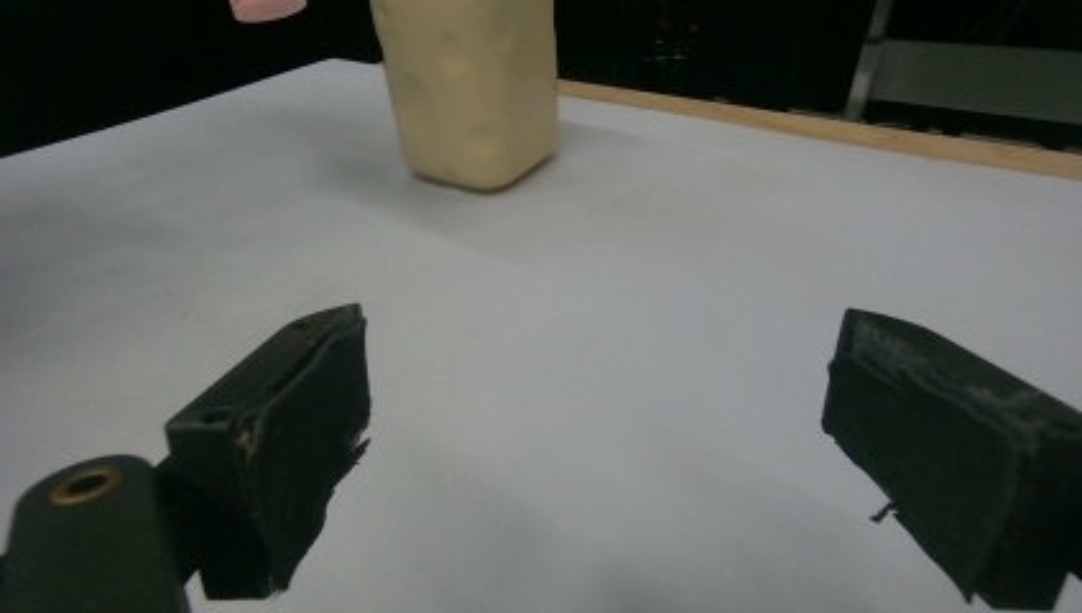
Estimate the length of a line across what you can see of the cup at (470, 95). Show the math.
Physical span ≈ 9.9 cm
Opposite edges: (391, 95), (557, 95)
Span in the image = 557 − 391 = 166 px
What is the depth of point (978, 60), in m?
1.29
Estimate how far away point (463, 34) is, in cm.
27.7
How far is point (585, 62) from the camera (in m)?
1.58
